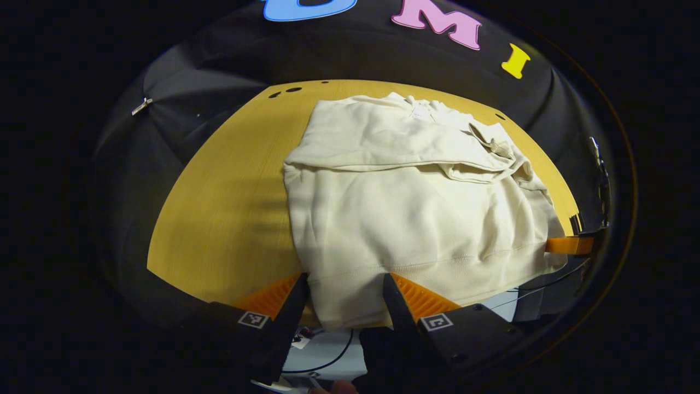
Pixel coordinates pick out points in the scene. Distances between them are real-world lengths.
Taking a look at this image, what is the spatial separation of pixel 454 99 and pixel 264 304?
780 millimetres

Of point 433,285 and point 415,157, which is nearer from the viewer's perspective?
point 433,285

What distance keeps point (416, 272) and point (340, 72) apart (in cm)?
69.6

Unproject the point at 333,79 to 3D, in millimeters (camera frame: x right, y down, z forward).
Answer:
(-62, -520, 508)

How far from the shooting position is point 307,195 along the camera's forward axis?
0.606ft

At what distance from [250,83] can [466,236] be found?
80.5cm

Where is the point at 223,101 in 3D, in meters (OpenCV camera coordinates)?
(-0.484, -0.434, 0.434)

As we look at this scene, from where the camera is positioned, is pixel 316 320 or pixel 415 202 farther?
pixel 415 202

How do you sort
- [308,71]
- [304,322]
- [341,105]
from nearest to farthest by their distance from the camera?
[304,322], [341,105], [308,71]

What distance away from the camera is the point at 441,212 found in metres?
0.16

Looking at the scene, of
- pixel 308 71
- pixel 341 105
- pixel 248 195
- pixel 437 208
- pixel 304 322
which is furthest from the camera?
pixel 308 71

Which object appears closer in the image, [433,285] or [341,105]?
[433,285]

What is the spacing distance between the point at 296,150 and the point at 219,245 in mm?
167

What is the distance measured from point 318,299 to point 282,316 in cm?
5.2

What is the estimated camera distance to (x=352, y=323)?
0.363ft

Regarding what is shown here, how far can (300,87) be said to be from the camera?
18.00 inches

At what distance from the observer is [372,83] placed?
0.48 metres

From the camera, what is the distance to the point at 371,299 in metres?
0.12

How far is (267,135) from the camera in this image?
0.888 ft

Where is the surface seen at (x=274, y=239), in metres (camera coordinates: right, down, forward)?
(-0.075, 0.044, 0.158)

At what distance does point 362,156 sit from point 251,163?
0.16 meters

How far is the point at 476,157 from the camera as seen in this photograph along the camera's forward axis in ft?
0.63

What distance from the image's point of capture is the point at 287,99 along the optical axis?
39.0cm
